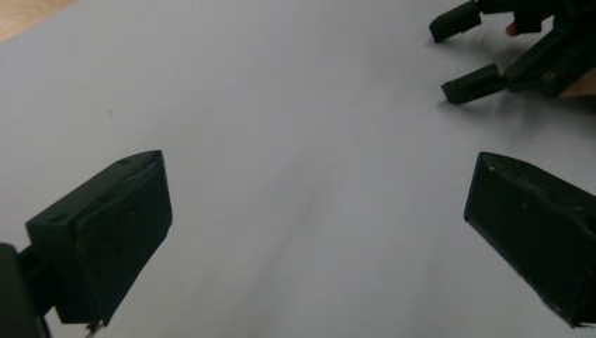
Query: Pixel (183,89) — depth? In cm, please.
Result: 25.1 centimeters
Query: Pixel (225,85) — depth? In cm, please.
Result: 25.6 centimeters
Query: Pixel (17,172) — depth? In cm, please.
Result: 20.6 centimeters
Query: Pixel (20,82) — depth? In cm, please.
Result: 24.4 centimeters
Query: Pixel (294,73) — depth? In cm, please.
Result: 26.7 centimeters
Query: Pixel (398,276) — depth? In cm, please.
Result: 19.1 centimeters
